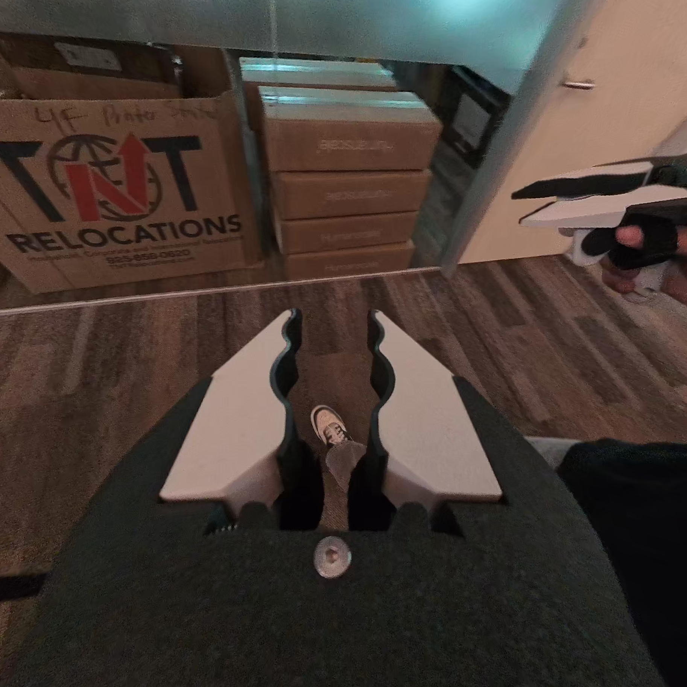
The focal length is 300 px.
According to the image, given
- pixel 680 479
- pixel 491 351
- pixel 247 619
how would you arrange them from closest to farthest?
pixel 247 619 < pixel 680 479 < pixel 491 351

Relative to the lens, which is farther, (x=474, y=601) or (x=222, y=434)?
(x=222, y=434)

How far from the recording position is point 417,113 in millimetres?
1257

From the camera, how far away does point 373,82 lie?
1.40 m

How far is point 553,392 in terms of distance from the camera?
1465 millimetres

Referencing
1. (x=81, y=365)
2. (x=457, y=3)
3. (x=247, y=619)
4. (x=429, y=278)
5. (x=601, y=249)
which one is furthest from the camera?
(x=429, y=278)

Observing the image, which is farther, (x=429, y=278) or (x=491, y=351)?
(x=429, y=278)

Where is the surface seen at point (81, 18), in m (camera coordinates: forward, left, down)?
(0.731, 0.638, -0.790)

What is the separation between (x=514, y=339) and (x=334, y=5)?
1517 mm

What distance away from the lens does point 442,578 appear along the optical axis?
0.05 m

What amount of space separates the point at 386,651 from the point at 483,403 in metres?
0.06

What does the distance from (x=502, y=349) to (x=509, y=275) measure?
60.1 cm

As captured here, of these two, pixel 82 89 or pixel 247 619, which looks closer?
pixel 247 619

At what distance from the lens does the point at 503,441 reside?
7.5cm

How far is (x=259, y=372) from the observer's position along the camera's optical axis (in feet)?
0.31

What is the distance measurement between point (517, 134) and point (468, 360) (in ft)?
3.16

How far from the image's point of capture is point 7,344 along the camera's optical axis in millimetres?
1251

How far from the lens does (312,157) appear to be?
1.21m

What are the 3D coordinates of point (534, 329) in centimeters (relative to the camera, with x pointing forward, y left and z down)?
(168.6, -104.5, -7.6)

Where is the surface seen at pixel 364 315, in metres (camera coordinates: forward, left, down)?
(1.591, -0.106, -0.145)

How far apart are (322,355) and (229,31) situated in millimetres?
1101

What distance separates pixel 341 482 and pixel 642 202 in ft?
3.48

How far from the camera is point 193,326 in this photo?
1.42 metres
